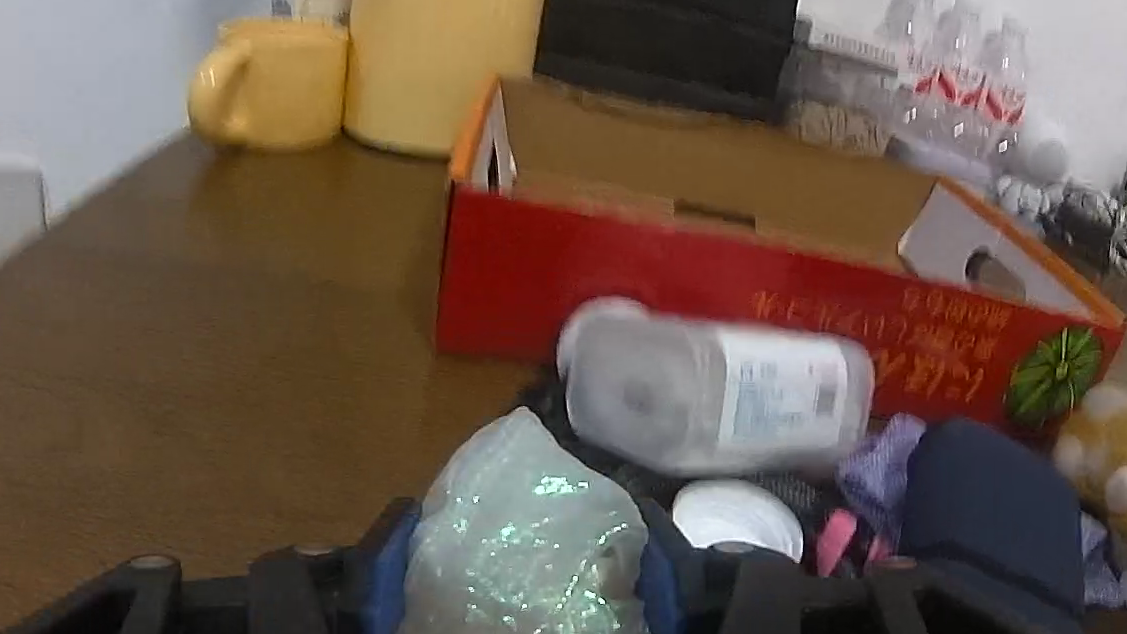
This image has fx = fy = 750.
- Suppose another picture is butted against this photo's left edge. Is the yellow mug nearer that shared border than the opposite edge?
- Yes
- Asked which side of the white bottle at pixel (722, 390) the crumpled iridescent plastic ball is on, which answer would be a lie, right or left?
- Right
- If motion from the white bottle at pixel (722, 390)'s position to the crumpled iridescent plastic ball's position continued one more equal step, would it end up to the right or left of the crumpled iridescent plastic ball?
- Left
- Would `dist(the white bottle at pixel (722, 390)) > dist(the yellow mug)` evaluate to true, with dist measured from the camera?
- No
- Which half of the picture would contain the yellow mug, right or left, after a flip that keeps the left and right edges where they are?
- Left
